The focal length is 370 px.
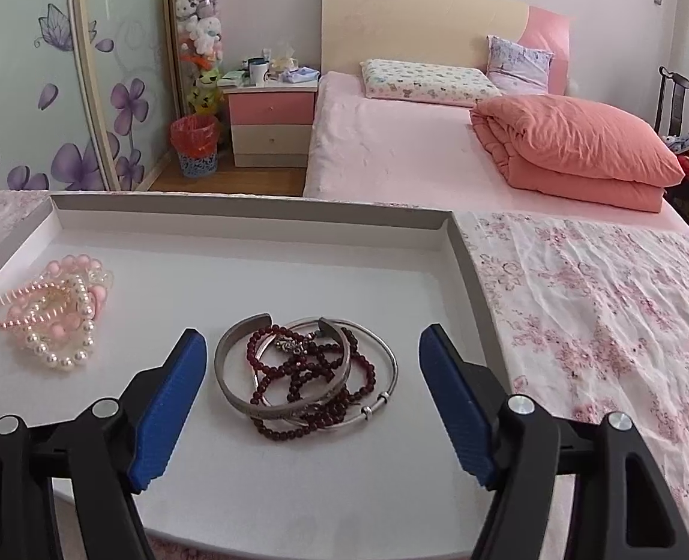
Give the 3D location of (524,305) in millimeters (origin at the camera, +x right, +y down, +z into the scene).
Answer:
(123, 20, 233)

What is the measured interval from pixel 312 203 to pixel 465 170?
3.073ft

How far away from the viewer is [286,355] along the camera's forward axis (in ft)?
0.625

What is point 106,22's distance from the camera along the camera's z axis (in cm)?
103.5

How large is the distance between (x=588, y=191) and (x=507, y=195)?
0.946ft

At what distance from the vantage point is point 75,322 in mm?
181

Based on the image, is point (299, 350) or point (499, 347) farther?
point (299, 350)

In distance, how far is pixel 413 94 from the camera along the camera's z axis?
1.478 metres

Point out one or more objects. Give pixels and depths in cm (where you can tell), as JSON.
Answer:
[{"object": "grey open cuff bangle", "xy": [237, 388]}, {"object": "white tray", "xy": [255, 280], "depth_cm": 23.3}, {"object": "floral cloth", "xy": [615, 328], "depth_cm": 21.3}, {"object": "bed", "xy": [405, 147], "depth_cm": 114.1}, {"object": "thin silver bangle", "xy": [384, 376]}]

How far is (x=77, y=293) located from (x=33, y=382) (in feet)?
0.215

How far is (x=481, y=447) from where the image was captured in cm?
7.1

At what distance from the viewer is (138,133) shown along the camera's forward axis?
1.543 m

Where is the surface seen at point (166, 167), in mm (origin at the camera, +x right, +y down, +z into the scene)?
(-1017, -628, 1876)

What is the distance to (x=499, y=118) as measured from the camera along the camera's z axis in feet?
3.682

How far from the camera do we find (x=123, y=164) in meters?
1.451

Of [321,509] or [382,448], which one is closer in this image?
[321,509]

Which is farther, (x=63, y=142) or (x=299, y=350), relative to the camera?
(x=63, y=142)

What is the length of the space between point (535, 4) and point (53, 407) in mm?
2526
